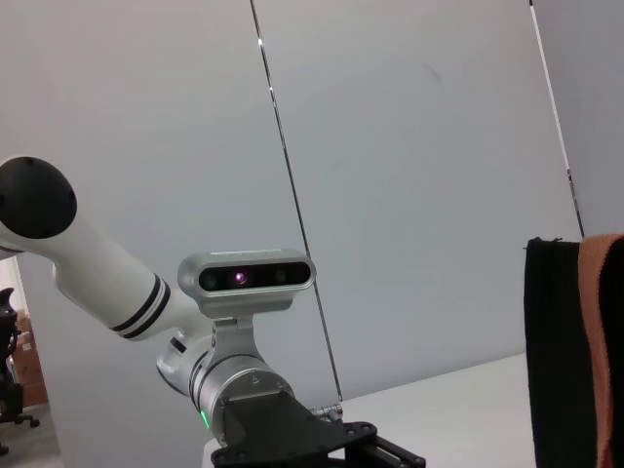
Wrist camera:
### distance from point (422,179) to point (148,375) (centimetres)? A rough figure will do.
approx 47 centimetres

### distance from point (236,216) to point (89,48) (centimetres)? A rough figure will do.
approx 30 centimetres

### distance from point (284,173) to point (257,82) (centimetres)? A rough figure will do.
approx 13 centimetres

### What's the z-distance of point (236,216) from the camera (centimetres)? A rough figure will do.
It's 83 centimetres away.

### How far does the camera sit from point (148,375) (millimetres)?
About 812 millimetres.

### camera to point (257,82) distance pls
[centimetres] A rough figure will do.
Somewhere near 83 centimetres.

